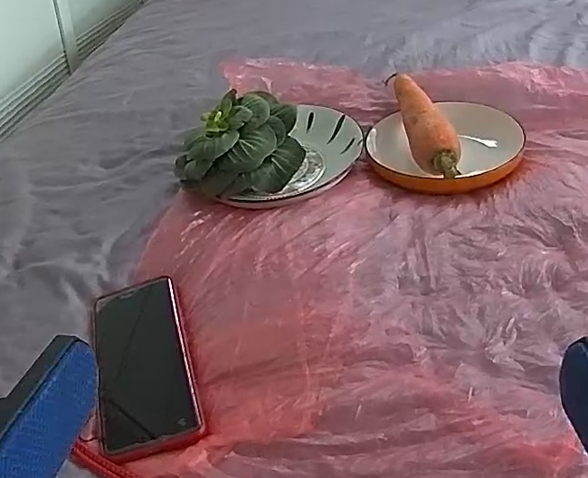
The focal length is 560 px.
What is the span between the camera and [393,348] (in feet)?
1.227

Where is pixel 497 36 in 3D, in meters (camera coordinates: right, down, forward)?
(0.329, -0.323, 0.814)

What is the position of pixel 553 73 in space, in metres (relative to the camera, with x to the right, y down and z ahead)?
(0.319, -0.198, 0.610)

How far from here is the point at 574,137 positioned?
55.4 centimetres

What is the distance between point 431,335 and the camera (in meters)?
0.379

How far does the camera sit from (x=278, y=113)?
0.531 metres

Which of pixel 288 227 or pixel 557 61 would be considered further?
pixel 557 61

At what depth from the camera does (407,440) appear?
31.4 centimetres

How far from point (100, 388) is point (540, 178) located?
0.430 meters

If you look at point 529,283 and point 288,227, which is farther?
point 288,227

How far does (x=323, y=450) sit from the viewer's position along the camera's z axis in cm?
31.8

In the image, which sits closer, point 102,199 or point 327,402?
point 327,402

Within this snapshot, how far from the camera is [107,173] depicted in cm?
60.1

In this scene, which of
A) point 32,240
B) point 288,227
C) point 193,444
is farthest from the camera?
point 32,240

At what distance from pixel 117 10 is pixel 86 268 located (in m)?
1.456

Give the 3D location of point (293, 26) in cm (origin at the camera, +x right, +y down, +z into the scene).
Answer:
(-0.3, -36.8, 92.1)

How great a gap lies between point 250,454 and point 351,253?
0.626ft

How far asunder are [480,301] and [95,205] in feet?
1.272

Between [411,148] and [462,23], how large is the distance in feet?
1.478

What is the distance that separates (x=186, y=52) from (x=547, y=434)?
0.784 meters

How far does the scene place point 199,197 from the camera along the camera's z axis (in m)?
0.529

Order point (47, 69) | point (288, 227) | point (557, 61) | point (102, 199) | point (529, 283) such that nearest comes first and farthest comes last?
point (529, 283)
point (288, 227)
point (102, 199)
point (557, 61)
point (47, 69)

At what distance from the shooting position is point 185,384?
372 millimetres
